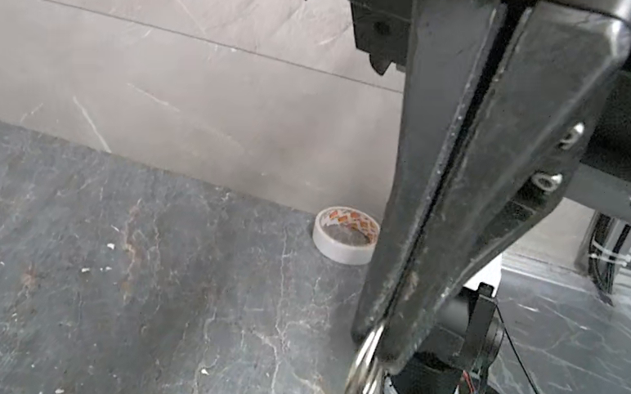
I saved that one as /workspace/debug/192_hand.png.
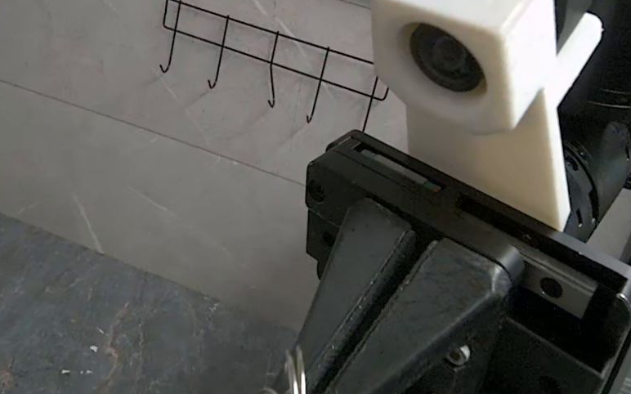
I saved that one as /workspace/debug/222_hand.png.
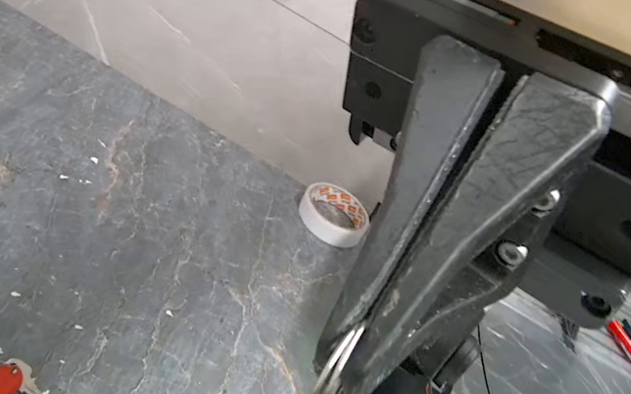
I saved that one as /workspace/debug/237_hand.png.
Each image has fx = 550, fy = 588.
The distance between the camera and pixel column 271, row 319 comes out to 22 inches.
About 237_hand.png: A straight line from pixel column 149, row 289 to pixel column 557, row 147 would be 18 inches long.
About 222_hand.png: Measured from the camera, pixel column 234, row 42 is 30 inches away.
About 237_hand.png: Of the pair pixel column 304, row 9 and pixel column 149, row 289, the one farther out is pixel column 304, row 9.
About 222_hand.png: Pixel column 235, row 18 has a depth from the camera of 30 inches.
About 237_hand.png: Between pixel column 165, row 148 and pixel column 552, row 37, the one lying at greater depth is pixel column 165, row 148.
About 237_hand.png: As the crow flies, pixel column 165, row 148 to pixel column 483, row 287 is 23 inches.
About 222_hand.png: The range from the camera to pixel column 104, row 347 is 26 inches.
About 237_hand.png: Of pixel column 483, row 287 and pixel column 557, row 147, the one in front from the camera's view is pixel column 557, row 147.
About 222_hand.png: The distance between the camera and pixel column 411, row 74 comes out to 5 inches.
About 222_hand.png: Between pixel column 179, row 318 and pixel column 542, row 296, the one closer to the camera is pixel column 542, row 296.
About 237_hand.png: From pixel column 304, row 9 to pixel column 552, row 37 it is 24 inches.
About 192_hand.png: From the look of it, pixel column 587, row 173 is 6 inches from the camera.
